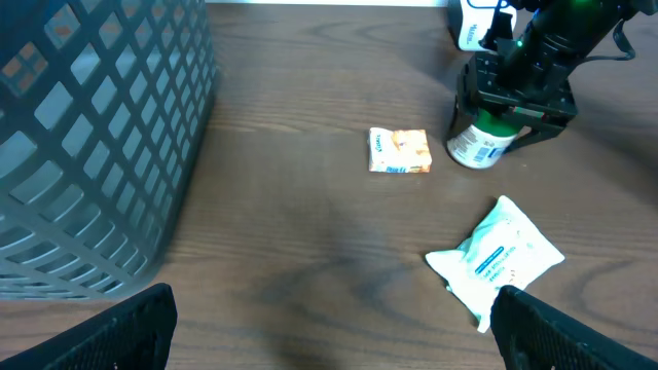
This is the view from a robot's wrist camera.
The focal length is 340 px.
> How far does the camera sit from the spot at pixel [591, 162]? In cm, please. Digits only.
43.2
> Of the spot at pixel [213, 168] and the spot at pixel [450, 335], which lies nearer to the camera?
spot at pixel [450, 335]
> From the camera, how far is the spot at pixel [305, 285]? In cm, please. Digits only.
33.3
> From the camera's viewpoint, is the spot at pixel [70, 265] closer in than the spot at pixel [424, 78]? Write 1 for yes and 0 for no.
1
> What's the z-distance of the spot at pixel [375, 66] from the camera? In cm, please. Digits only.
53.7
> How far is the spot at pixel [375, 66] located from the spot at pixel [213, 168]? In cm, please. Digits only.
30.3
